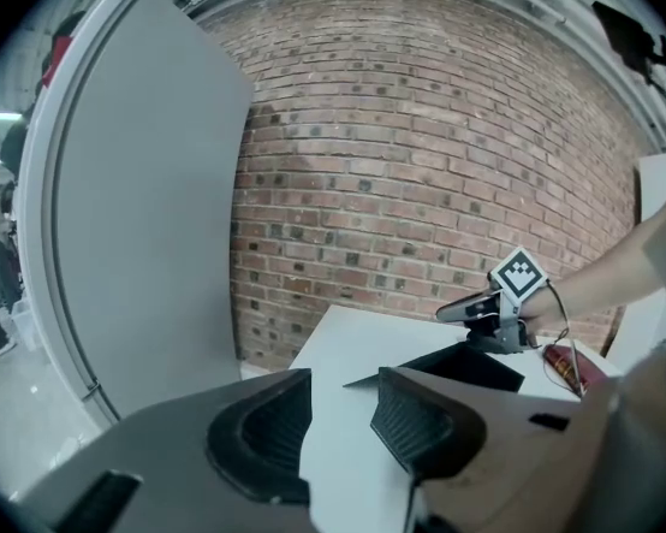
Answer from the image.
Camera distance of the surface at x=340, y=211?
I'd estimate 22.6 inches.

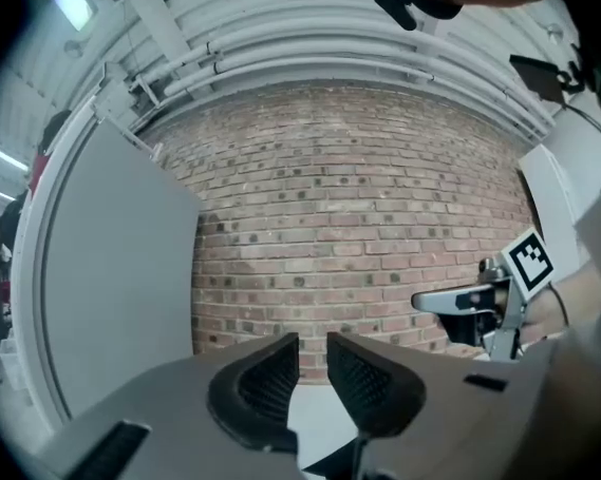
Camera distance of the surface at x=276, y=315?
I'd estimate 21.9 inches.

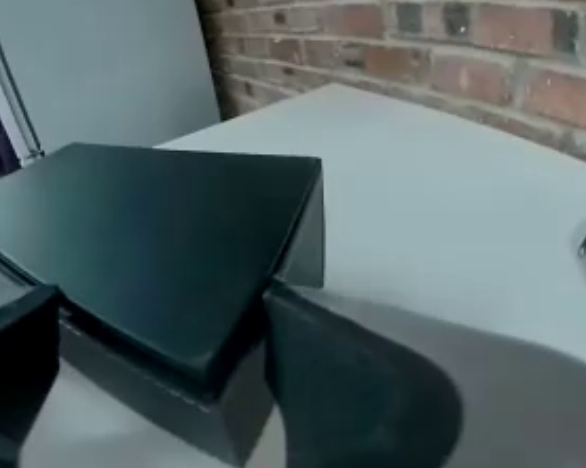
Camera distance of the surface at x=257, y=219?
I'd estimate 4.6 inches.

